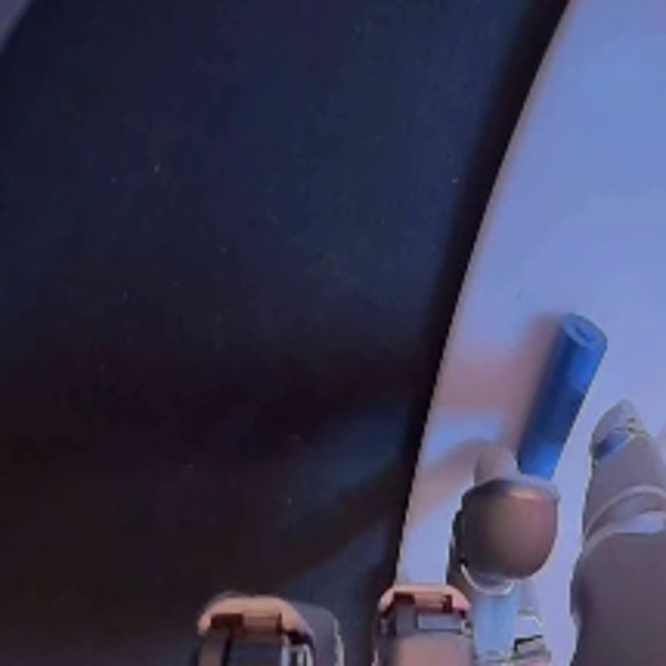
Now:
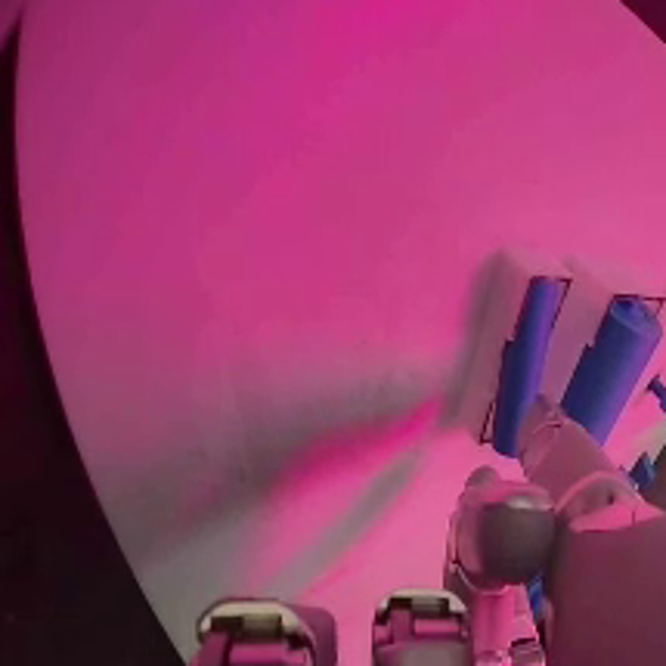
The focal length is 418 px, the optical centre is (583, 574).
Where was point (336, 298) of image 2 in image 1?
[625, 333]
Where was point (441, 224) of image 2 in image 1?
out of view
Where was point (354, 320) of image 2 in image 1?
[628, 353]
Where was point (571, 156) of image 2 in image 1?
out of view
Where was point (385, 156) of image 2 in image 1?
out of view
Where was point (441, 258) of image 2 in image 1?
out of view
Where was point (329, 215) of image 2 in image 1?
[645, 278]
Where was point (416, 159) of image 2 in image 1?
out of view
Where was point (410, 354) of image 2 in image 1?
[646, 393]
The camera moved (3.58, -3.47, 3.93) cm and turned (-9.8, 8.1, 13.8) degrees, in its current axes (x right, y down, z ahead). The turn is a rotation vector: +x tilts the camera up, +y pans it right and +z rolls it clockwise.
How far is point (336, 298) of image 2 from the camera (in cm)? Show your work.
Same point in image 1: (625, 333)
Lens distortion: too large to triangulate
Depth ≈ 8.0 cm
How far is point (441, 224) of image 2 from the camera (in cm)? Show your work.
Same point in image 1: out of view, so can't triangulate
Depth ≈ 8.7 cm
